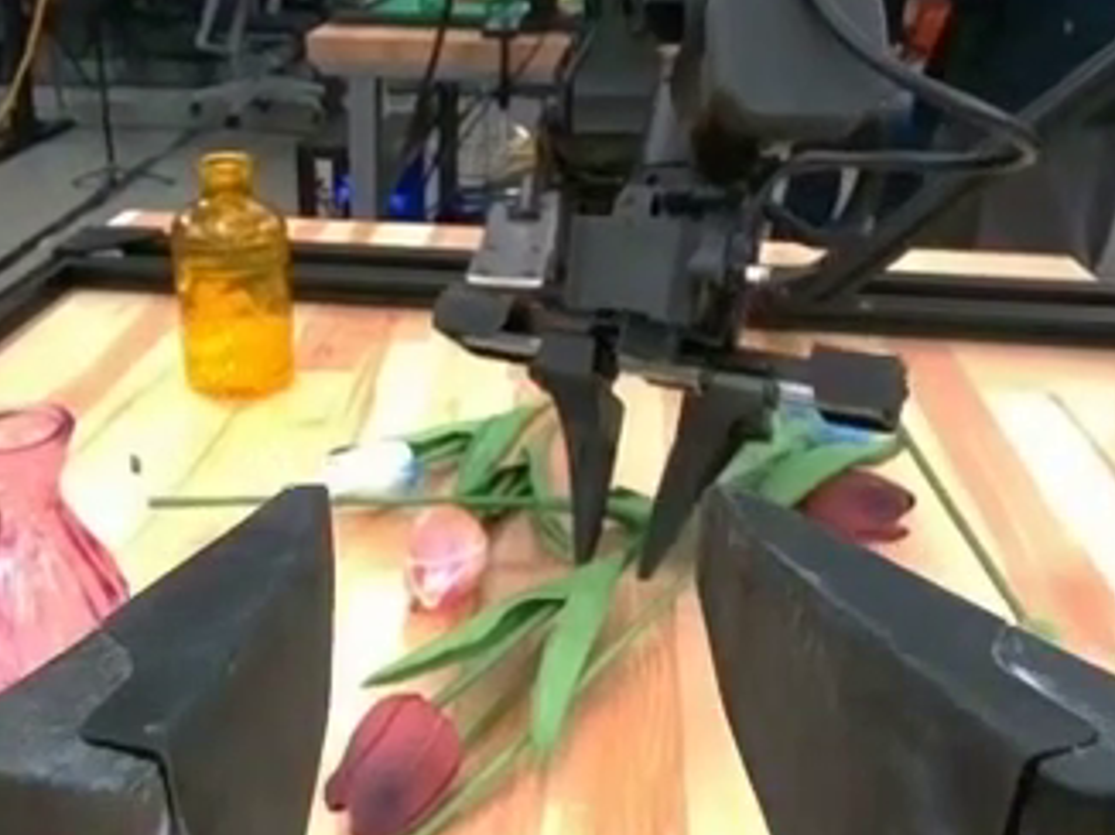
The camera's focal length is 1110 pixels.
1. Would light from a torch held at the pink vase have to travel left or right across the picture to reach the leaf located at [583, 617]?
Right.
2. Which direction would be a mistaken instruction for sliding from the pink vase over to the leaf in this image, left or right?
Left.
